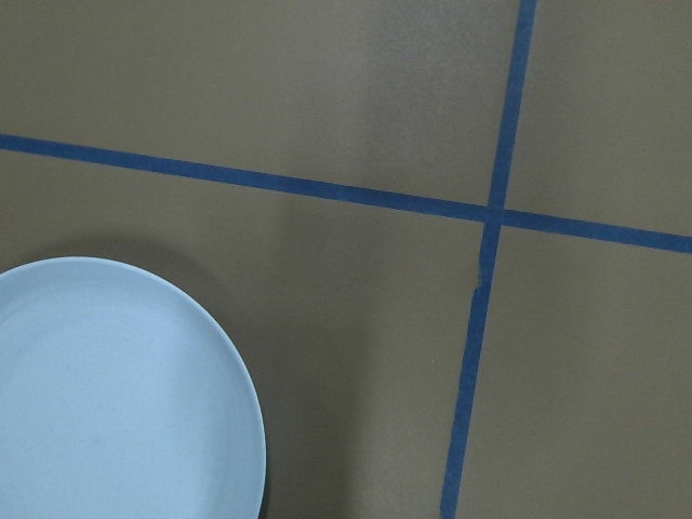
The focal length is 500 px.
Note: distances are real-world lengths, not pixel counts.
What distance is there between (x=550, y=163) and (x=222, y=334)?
0.727 feet

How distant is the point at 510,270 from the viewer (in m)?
0.30

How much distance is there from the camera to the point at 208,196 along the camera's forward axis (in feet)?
1.04

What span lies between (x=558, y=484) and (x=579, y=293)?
115mm

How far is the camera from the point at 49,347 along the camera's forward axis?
316 millimetres

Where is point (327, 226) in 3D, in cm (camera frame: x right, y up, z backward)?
(-1.3, 2.0, -31.2)

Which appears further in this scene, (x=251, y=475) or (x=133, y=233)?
(x=133, y=233)

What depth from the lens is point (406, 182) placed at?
1.016ft

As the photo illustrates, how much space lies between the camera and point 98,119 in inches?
12.75

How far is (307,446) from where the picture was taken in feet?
1.01

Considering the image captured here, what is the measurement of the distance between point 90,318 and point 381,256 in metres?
0.19

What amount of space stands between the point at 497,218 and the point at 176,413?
0.23 meters

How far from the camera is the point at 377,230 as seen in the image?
31.0 centimetres

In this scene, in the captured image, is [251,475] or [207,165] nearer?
[251,475]

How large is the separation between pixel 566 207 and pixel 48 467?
360 mm

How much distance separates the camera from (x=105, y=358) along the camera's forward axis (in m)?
0.31

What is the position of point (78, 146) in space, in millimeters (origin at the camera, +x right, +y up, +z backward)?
(-175, 72, -324)

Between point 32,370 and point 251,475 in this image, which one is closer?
point 251,475

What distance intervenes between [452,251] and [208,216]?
155 mm

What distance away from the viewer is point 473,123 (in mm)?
308

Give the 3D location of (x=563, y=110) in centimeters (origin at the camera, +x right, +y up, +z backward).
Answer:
(13.2, 9.0, -30.5)
